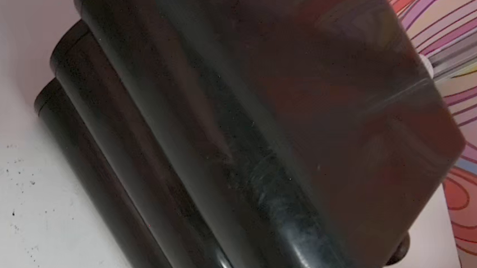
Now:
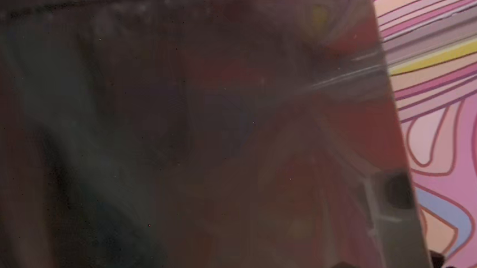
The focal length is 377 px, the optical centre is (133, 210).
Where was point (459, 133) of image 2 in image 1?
out of view
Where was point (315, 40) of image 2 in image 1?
out of view
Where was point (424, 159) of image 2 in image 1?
out of view
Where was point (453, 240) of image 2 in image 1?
out of view
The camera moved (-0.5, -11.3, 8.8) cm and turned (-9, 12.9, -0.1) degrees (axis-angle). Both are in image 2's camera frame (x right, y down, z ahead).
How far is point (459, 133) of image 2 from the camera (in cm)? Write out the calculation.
In image 1: out of view, so can't triangulate
Depth ≈ 52.8 cm
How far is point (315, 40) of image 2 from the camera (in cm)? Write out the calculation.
In image 1: out of view, so can't triangulate
Depth ≈ 12.3 cm
